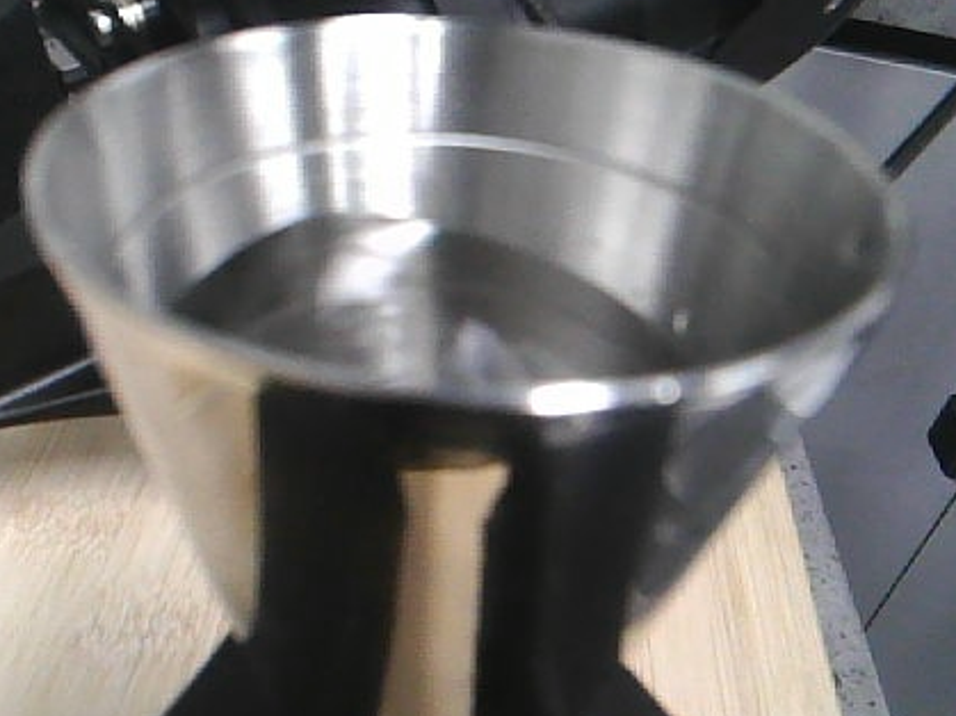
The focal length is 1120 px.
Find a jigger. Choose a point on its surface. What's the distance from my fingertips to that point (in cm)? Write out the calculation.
Where the fingertips would meet: at (412, 639), depth ≈ 11.6 cm
Jigger: at (464, 308), depth ≈ 11.2 cm
Forward = object depth - fingertip depth = 11.2 - 11.6 = -0.4 cm
Right of the fingertips ≈ 0.5 cm
Down from the fingertips ≈ -3.4 cm
Straight-line distance = √(forward² + right² + down²) = √((-0.4)² + 0.5² + (-3.4)²) = 3.5 cm
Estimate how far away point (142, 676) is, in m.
0.19
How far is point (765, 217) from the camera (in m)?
0.10
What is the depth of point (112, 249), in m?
0.09
